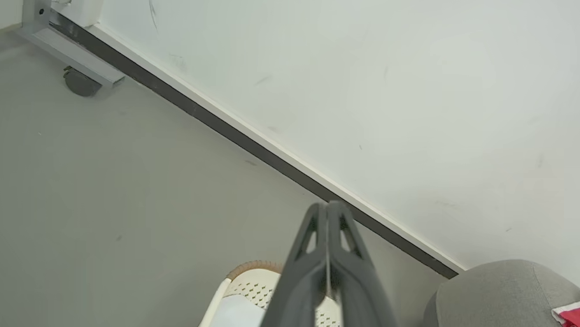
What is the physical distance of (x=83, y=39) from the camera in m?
0.735

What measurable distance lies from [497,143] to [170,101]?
2.545 ft

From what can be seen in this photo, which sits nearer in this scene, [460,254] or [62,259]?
[62,259]

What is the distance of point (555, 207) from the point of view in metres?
0.709

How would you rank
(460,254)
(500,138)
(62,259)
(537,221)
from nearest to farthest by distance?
1. (62,259)
2. (500,138)
3. (537,221)
4. (460,254)

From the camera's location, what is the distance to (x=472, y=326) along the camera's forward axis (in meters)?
0.540

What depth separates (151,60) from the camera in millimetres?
750

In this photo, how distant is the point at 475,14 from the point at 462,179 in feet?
1.224

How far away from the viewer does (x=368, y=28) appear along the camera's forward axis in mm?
609

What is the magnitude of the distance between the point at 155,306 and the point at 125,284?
0.188ft

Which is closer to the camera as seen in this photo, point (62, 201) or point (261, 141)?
point (62, 201)

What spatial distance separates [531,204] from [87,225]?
3.147ft

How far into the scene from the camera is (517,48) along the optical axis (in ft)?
1.843

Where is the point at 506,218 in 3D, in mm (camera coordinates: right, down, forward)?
(576, 144, 760)

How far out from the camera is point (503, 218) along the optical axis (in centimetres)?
76.2

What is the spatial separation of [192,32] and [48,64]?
299 millimetres

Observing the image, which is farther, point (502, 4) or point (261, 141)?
point (261, 141)

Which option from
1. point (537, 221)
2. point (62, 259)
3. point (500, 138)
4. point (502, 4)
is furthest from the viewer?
point (537, 221)

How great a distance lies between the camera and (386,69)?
641mm

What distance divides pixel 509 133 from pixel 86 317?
33.20 inches

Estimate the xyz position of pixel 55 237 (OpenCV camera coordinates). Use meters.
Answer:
(-0.347, 0.110, 0.476)

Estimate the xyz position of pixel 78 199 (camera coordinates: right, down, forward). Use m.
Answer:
(-0.345, 0.059, 0.532)

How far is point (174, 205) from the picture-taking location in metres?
0.616
